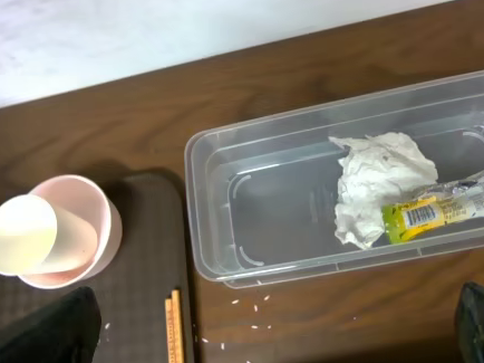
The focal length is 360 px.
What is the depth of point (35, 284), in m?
0.361
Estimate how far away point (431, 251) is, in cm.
36.2
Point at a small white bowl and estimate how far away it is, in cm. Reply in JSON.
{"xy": [68, 191], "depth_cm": 39.9}
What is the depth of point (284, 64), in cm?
45.5
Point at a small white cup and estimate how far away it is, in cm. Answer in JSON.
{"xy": [39, 241], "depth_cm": 33.6}
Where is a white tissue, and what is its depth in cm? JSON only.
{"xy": [388, 169], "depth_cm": 36.4}
